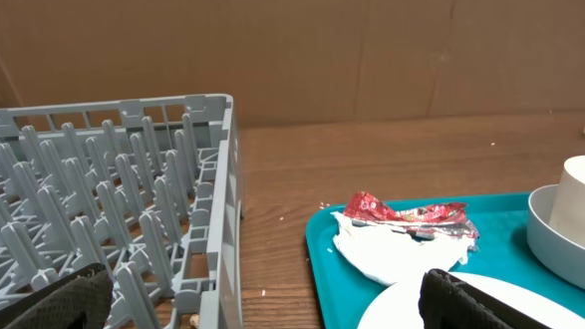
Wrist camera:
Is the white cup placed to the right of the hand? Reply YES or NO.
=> YES.
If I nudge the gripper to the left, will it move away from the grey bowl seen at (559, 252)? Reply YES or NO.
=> YES.
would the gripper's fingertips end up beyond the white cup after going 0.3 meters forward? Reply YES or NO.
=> YES.
